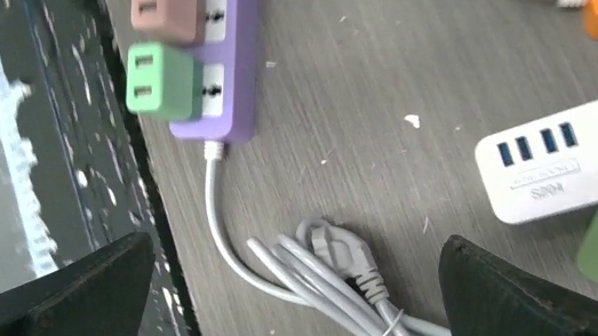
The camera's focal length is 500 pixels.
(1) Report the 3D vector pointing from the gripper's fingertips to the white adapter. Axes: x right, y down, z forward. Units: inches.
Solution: (4.9, -1.2, 4.0)
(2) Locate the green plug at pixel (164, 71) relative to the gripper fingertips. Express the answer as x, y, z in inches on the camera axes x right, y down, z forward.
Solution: (-3.0, -3.3, 5.3)
